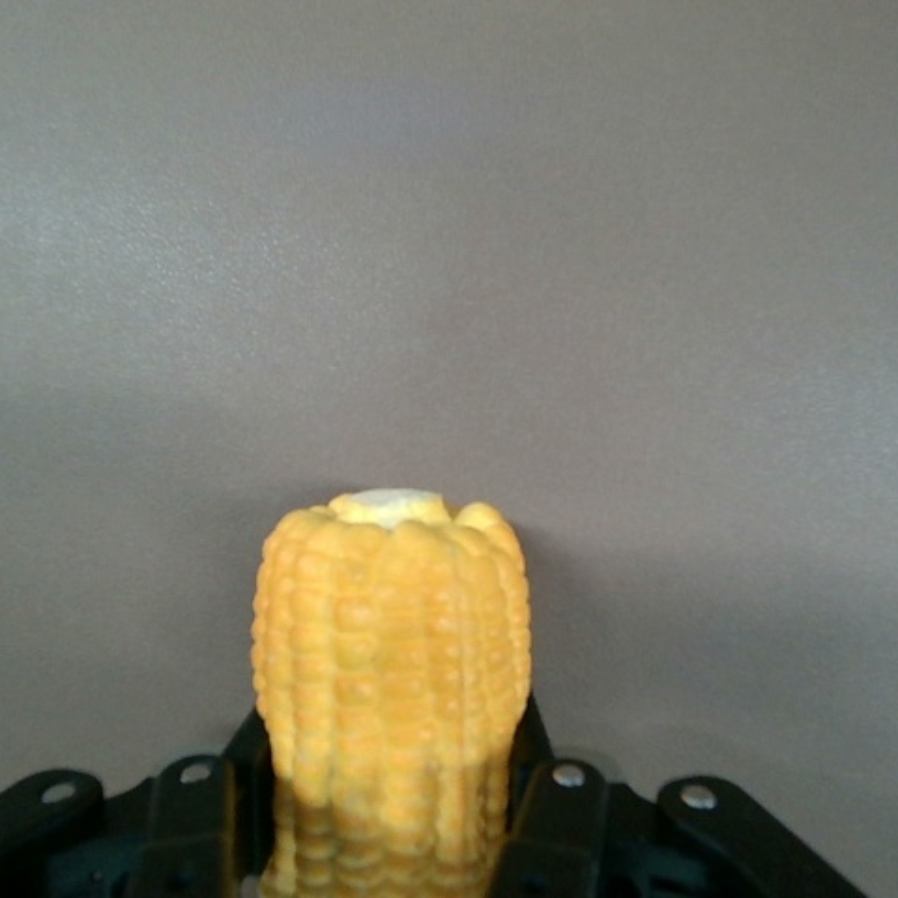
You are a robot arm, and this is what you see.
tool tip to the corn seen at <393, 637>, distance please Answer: My estimate: 56 mm.
